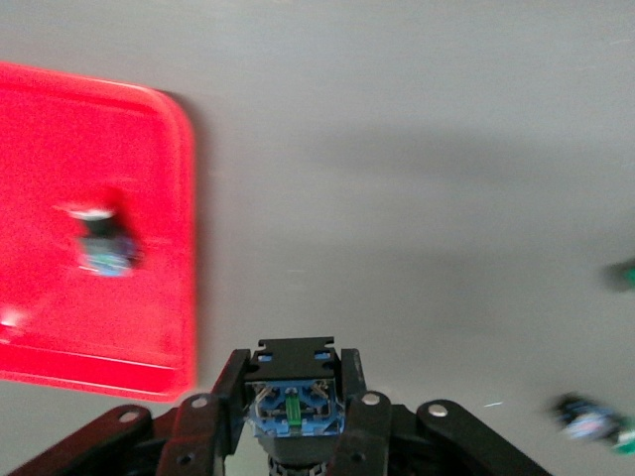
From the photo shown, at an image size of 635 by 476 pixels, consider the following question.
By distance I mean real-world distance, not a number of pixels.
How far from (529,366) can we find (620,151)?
23.3 cm

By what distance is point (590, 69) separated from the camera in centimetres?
28.1

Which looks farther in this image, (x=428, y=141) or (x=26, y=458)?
(x=26, y=458)

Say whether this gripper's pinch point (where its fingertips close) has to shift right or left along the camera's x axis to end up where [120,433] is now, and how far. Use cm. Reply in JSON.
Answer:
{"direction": "left", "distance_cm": 4.3}

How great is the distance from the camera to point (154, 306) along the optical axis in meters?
0.400

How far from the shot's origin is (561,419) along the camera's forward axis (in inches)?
16.89

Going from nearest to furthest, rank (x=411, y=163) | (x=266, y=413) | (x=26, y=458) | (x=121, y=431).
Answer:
1. (x=121, y=431)
2. (x=266, y=413)
3. (x=411, y=163)
4. (x=26, y=458)

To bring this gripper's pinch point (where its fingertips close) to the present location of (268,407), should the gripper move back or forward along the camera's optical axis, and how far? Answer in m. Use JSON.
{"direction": "back", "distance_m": 0.028}

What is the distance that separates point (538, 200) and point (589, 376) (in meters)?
0.226

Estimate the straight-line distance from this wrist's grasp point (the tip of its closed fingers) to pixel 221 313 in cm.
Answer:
25.5

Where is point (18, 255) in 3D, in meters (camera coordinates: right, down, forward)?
(-0.302, 0.013, 0.381)

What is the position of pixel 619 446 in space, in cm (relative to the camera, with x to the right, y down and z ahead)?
(32.6, 22.3, 41.7)

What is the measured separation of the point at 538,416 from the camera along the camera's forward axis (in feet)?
1.461

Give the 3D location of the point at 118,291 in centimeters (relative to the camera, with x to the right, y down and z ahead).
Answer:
(-20.8, 5.0, 39.4)

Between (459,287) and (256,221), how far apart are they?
0.668 ft

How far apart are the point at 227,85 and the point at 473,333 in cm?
33.1

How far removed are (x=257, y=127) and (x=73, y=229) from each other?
208 millimetres

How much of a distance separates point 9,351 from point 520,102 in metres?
0.575

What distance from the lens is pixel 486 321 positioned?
38.8 cm

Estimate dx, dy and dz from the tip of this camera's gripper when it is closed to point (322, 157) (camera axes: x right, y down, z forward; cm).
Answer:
(1.2, -13.3, 15.7)

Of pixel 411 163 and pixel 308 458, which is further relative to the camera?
pixel 411 163

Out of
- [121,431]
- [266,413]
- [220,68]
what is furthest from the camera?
[220,68]

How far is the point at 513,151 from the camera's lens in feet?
1.017

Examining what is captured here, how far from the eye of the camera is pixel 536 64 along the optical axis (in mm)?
281

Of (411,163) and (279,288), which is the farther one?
(279,288)

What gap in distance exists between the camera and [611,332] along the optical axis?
15.18 inches

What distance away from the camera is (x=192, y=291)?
381mm
